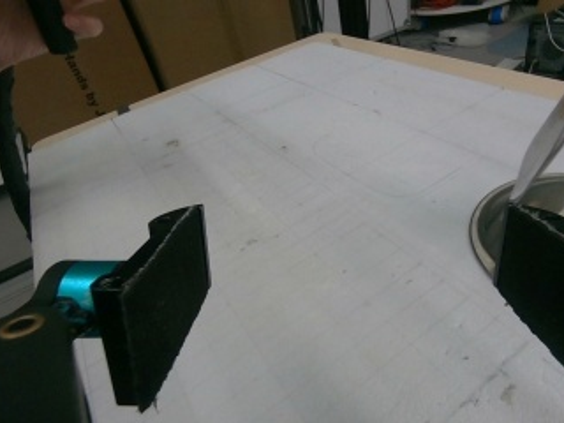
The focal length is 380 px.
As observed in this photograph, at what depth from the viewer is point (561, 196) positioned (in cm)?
26.4

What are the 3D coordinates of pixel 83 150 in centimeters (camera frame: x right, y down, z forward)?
(-26.4, -8.2, 53.3)

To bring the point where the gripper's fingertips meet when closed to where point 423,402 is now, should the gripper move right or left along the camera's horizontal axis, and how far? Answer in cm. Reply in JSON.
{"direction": "right", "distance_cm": 5.3}

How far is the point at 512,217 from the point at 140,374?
0.087 m

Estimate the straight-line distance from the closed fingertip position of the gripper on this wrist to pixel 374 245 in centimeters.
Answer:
17.4

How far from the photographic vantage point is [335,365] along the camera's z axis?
0.213 metres

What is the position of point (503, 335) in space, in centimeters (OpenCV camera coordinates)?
(12.2, 6.9, 20.1)

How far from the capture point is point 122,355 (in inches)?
2.78

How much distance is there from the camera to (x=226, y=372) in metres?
0.226

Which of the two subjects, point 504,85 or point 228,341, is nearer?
point 228,341

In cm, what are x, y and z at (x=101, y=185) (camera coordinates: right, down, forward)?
(-20.0, -2.9, 44.2)

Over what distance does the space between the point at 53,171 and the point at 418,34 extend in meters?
2.840

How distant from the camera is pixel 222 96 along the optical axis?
0.580 metres

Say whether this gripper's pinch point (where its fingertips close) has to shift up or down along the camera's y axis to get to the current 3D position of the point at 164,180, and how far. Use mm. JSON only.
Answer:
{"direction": "up", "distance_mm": 39}

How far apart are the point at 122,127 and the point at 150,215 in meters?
0.254

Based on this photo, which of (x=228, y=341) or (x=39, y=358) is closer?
(x=39, y=358)

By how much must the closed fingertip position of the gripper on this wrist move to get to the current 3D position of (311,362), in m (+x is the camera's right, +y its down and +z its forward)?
(-0.001, 0.080, 0.106)

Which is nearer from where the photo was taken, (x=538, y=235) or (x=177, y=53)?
(x=538, y=235)

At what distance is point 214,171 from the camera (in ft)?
1.353

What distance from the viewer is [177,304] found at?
0.087 meters

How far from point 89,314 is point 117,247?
0.293 metres

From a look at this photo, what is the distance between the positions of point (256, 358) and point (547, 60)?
181.8 centimetres

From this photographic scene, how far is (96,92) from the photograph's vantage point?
5.435 feet

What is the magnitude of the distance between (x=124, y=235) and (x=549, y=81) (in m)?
0.475

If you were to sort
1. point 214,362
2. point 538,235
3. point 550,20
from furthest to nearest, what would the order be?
point 550,20, point 214,362, point 538,235

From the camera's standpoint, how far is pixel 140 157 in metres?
0.477

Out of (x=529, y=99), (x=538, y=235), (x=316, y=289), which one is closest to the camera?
(x=538, y=235)
